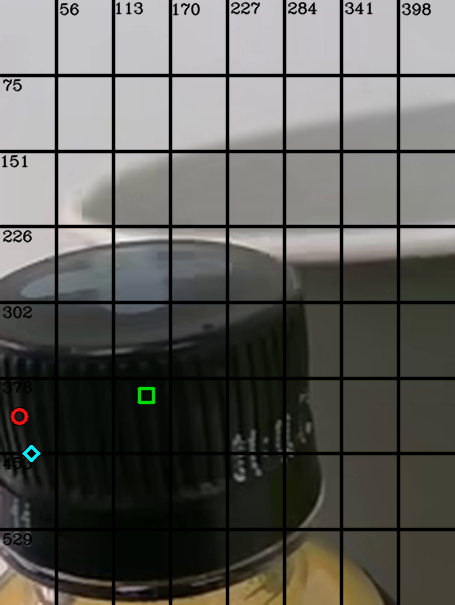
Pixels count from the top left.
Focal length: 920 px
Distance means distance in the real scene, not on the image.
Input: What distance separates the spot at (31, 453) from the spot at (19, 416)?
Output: 0.004 m
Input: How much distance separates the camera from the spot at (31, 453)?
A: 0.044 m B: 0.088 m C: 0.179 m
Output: B
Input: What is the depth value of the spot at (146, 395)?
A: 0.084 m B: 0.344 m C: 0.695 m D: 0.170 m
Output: A
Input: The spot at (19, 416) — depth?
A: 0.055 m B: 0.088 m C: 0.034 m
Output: B
